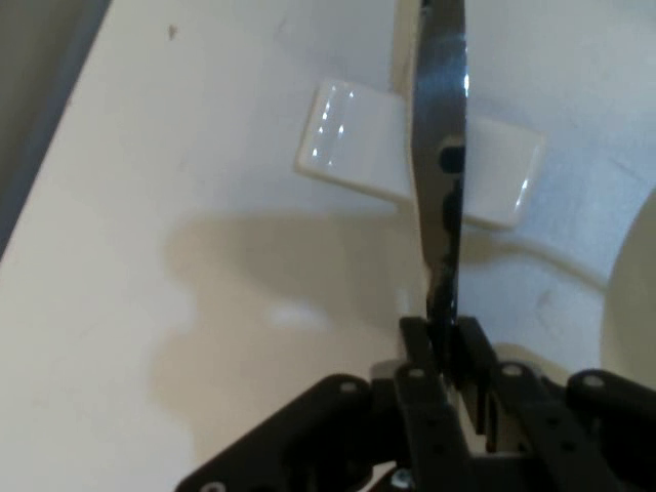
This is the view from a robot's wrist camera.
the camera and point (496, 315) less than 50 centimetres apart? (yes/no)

yes

